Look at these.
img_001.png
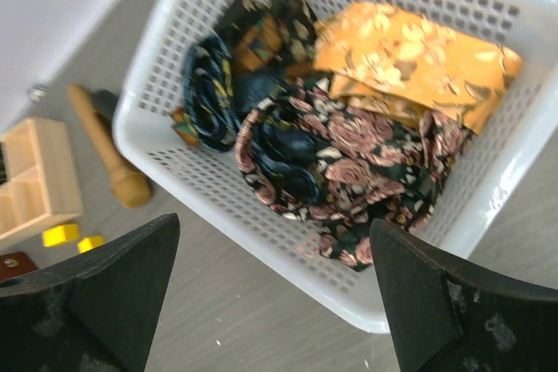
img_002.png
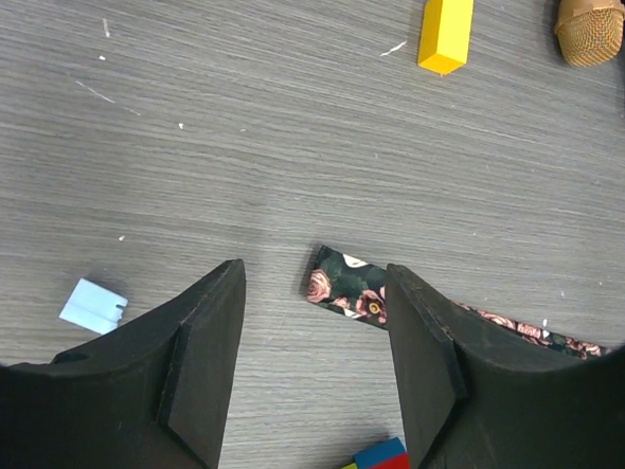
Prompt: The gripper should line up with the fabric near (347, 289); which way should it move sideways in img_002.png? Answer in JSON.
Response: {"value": "right"}

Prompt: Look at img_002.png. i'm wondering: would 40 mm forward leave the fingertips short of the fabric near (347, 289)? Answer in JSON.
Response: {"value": true}

